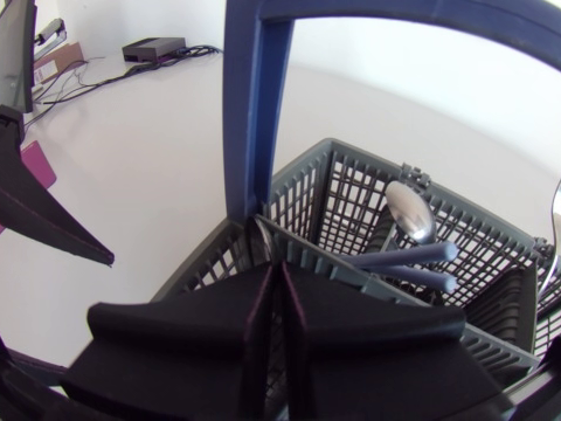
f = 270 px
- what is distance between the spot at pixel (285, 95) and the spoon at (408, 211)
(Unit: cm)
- 40.5 centimeters.
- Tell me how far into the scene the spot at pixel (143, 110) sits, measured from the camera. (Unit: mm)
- 436 millimeters.
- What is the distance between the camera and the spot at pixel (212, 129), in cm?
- 37.9 centimeters.
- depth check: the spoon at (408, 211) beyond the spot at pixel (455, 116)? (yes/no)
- No.
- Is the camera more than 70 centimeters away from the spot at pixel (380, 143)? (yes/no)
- No.
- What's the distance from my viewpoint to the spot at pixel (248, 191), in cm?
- 9.9 centimeters.
